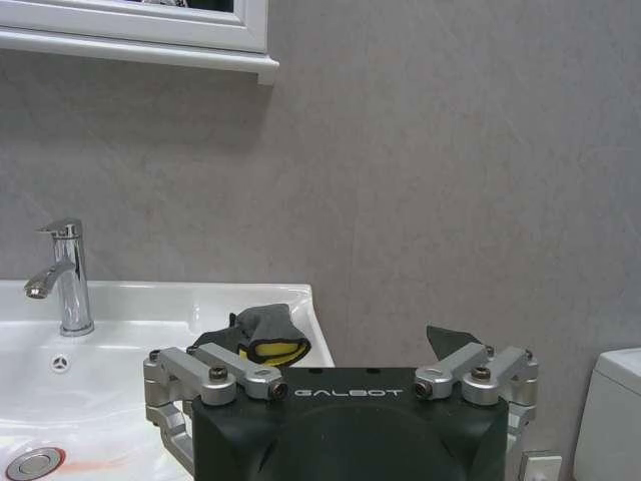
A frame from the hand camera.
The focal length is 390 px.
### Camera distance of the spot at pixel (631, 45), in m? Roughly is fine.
roughly 0.77 metres

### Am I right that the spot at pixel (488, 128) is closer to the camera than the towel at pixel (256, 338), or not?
nope

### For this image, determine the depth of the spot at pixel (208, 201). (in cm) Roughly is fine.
roughly 71 centimetres

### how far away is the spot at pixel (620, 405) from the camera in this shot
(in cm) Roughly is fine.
roughly 83 centimetres

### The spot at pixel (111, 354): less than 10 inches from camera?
nope

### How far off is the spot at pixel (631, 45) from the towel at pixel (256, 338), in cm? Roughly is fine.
roughly 91 centimetres

